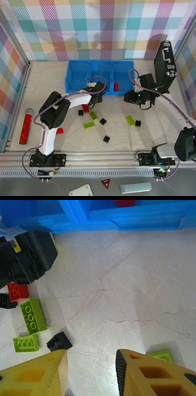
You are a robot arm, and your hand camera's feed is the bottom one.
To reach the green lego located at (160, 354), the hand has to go right.
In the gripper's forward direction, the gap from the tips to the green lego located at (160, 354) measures 0.080 meters.
